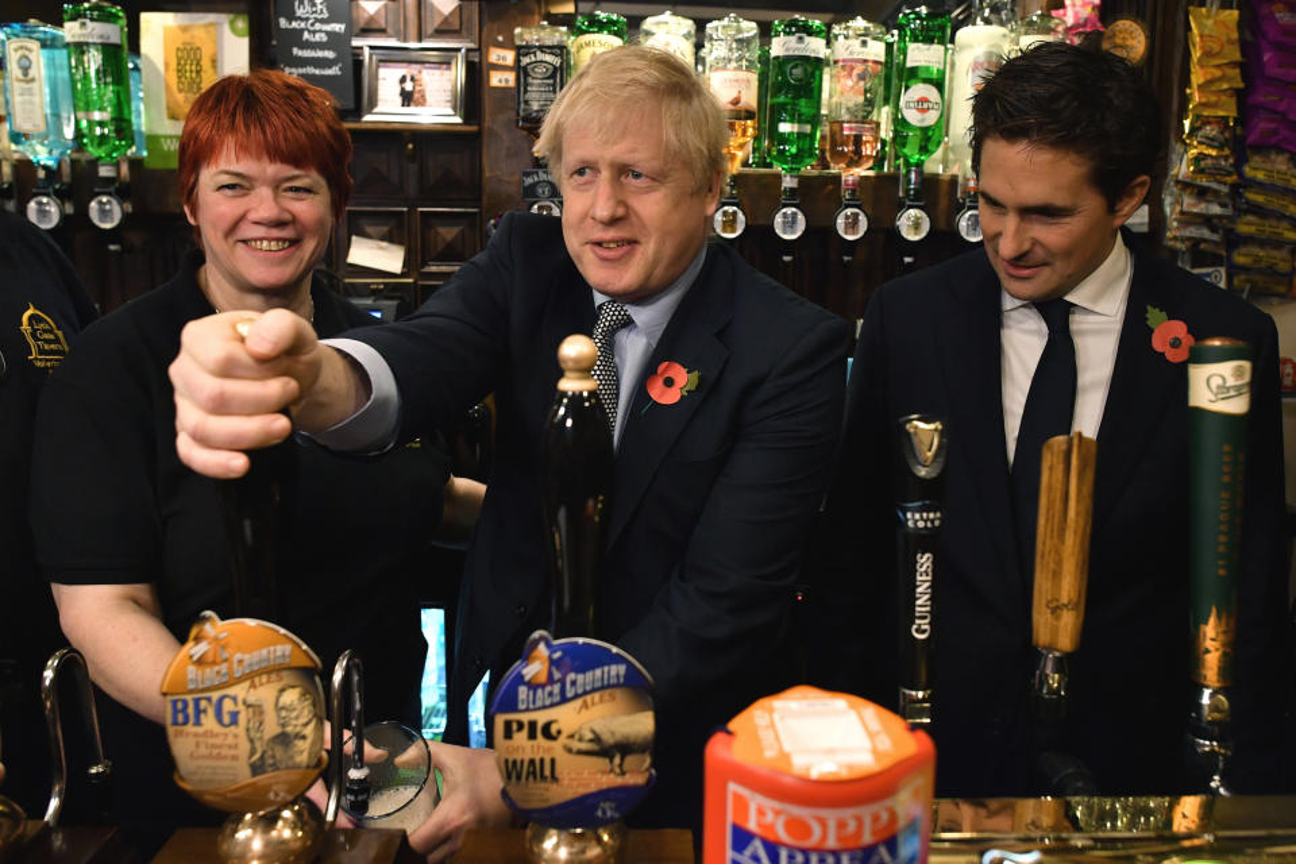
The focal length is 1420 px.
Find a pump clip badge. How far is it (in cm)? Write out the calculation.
Position in the image: (245, 714)
Edges: (232, 618), (255, 809)
Size in pixels = sqrt((255 - 232)^2 + (809 - 618)^2) = 192 px
Actual size ≈ 11.8 cm
Distance from the camera = focal length * actual size / size in pixels = 1420 * 11.8 / 192 = 87.3 cm
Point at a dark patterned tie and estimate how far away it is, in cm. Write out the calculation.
Position in the image: (1042, 419)
Edges: (1026, 575), (1064, 300)
Size in pixels = sqrt((1064 - 1026)^2 + (575 - 300)^2) = 278 px
Actual size ≈ 26.5 cm
Distance from the camera = focal length * actual size / size in pixels = 1420 * 26.5 / 278 = 135.4 cm
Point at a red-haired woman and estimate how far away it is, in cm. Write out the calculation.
Position in the image: (173, 513)
Edges: (189, 821), (259, 70)
Size in pixels = sqrt((259 - 189)^2 + (821 - 70)^2) = 754 px
Actual size ≈ 72.1 cm
Distance from the camera = focal length * actual size / size in pixels = 1420 * 72.1 / 754 = 135.8 cm
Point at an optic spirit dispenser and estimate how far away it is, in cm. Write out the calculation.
Position in the image: (735, 103)
Edges: (732, 14), (732, 238)
Size in pixels = 238 - 14 = 224 px
Actual size ≈ 35.1 cm
Distance from the camera = focal length * actual size / size in pixels = 1420 * 35.1 / 224 = 222.5 cm
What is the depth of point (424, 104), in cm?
311.2
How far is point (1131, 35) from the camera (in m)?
2.21
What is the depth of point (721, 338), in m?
1.28
